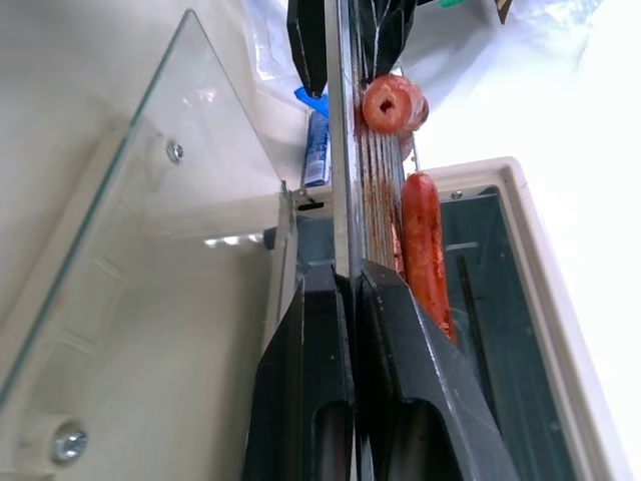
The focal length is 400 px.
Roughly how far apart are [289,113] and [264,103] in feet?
0.208

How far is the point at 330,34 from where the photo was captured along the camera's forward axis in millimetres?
99

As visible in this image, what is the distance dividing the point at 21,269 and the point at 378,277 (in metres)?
0.133

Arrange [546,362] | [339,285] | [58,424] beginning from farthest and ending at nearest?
[546,362]
[58,424]
[339,285]

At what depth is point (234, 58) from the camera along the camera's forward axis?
36.9 centimetres

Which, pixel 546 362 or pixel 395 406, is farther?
pixel 546 362

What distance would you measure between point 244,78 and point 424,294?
1.011ft

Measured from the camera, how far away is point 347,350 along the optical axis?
6.3 centimetres

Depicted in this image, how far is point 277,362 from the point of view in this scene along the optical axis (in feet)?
0.208

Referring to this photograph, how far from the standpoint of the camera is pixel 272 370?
63 mm

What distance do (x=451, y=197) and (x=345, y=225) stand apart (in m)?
0.236

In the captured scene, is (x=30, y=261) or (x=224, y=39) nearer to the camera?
(x=30, y=261)

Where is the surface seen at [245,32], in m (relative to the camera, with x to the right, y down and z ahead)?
(-0.069, -0.212, 0.400)

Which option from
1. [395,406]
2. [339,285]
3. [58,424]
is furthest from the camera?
[58,424]

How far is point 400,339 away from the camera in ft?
0.206

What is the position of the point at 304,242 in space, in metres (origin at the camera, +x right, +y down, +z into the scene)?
(-0.007, 0.001, 0.300)

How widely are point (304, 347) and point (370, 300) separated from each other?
0.017 meters

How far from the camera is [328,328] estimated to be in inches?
2.56

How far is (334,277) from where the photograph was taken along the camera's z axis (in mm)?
81

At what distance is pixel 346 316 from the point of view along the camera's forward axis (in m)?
0.077

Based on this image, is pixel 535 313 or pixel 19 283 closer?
pixel 19 283

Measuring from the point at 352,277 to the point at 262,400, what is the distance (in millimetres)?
31

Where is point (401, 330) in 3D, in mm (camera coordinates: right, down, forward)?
(14, 15, 64)
